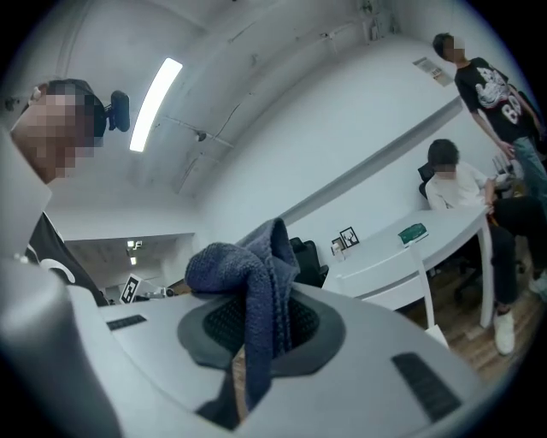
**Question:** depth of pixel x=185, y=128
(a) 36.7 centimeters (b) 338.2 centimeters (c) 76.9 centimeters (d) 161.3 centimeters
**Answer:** d

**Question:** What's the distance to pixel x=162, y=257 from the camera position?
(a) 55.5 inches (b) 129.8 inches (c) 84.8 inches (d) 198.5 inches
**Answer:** d

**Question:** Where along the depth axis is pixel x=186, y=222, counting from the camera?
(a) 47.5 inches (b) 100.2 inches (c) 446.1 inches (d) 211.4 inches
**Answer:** b

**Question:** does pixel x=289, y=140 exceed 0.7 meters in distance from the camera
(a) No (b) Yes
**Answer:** b

